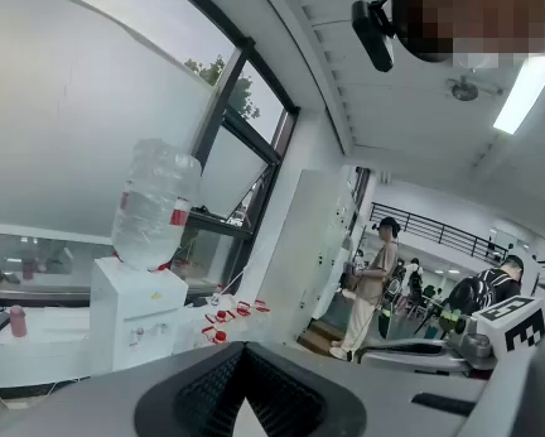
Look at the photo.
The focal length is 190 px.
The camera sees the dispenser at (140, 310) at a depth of 48.9 cm.
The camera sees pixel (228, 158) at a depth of 161.2 cm.
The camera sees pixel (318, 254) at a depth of 161.8 cm.
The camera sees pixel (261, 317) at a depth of 145.9 cm.
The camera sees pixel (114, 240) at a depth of 51.6 cm.
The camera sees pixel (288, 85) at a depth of 186.6 cm.
